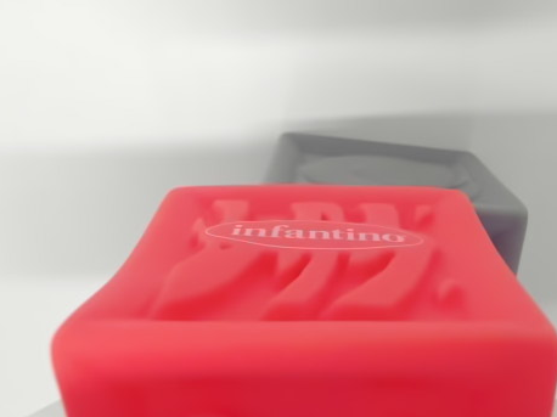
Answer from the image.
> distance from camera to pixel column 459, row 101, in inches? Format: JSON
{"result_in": 6.5}
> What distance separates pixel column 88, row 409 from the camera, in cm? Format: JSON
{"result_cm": 7.3}
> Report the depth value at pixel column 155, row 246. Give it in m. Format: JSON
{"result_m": 0.090}
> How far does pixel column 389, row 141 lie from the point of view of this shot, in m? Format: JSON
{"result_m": 0.169}
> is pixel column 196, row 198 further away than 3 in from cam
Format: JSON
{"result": true}
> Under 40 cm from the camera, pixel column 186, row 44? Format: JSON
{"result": true}
